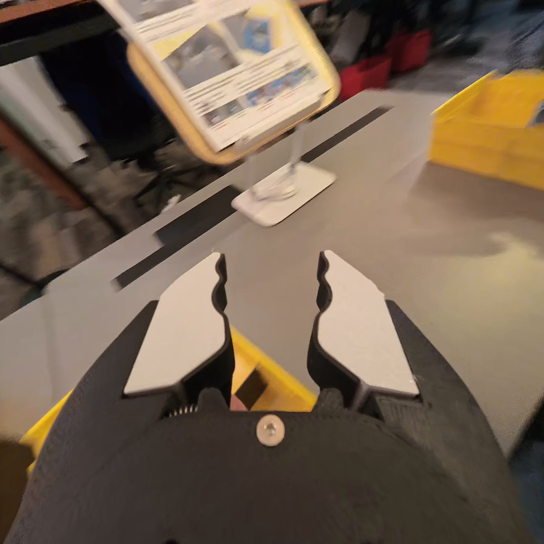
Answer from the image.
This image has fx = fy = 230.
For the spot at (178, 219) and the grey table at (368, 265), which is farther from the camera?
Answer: The spot at (178, 219).
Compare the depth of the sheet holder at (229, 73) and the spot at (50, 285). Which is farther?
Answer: The spot at (50, 285).
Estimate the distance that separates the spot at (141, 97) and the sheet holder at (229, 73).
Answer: 179.0 cm.
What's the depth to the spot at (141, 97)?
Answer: 166.3 cm.
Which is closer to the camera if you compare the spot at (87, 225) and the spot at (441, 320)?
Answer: The spot at (441, 320).
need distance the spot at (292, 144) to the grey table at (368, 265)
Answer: 52.3 cm.
